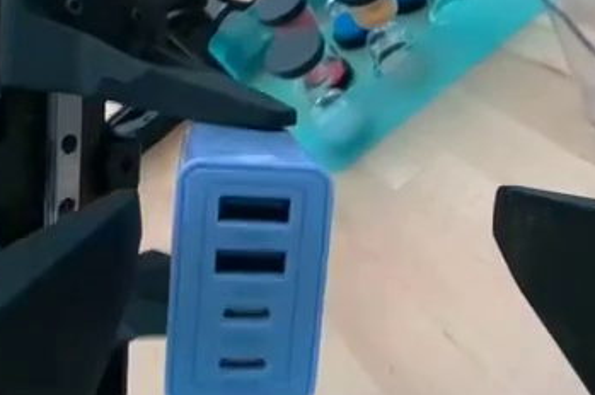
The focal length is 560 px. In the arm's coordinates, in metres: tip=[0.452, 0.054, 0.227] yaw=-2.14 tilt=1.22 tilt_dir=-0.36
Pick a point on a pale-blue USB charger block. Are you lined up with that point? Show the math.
Pale-blue USB charger block: pixel (249, 263)
Where the gripper would land if lowered straight down: (325, 212)
Gap right in the picture ≈ -0.011 m
Gap up in the picture ≈ -0.013 m
Picture right, in the arm's axes = (cos(yaw), sin(yaw)) = (cos(-2.14), sin(-2.14)) = (-0.539, -0.842)
Picture up, in the arm's axes = (-sin(yaw), cos(yaw)) = (0.842, -0.539)
Move = gap right * picture right + gap up * picture up = -0.011 * (-0.539, -0.842) + (-0.013) * (0.842, -0.539) = (-0.005, 0.016) m
Goal = tip + move = (0.452, 0.054) + (-0.005, 0.016) = (0.447, 0.070) m
Distance to move = sqrt((-0.005)^2 + 0.016^2) = 0.017 m
Lined up (within 0.02 m)? 0.017 < 0.02, so yes
